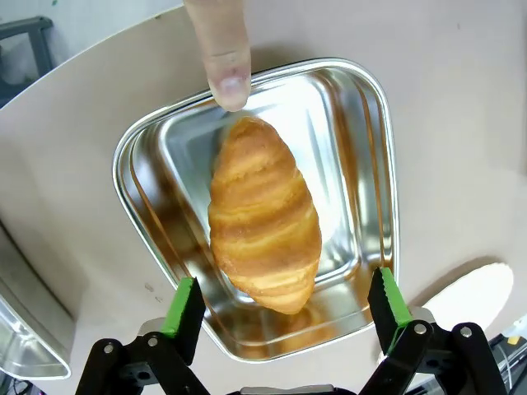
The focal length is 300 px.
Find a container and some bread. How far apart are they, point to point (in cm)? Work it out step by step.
Container: at (384, 164), depth ~ 14.2 cm
Bread: at (264, 215), depth ~ 15.2 cm
Offset in the image plane ~ 6.6 cm
Depth offset = 15.2 - 14.2 = 1.0 cm
Straight-line distance = sqrt(offset in the image plane**2 + depth offset**2) = sqrt(6.6**2 + 1.0**2) = 6.7 cm
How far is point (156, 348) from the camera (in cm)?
8.9
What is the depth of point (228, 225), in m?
0.15
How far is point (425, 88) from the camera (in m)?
0.17
